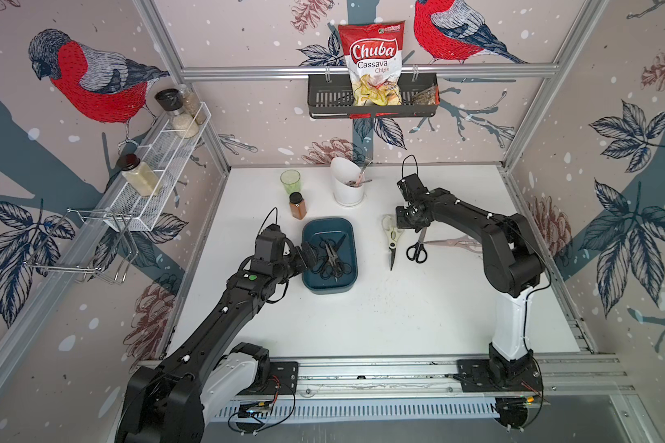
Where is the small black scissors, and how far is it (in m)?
(338, 267), 0.924 m
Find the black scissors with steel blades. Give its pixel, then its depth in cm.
(418, 251), 96.9 cm
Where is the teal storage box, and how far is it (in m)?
(335, 269), 0.923 m
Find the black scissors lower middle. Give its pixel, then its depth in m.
(322, 266), 0.938 m
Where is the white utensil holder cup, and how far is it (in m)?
(349, 188), 1.005 m
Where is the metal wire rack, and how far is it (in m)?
(104, 242), 0.691 m
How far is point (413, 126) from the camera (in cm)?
116.8
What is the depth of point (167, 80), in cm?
91.3
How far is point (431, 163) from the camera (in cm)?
126.7
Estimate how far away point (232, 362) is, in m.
0.601
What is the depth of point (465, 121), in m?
1.151
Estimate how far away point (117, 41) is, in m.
0.849
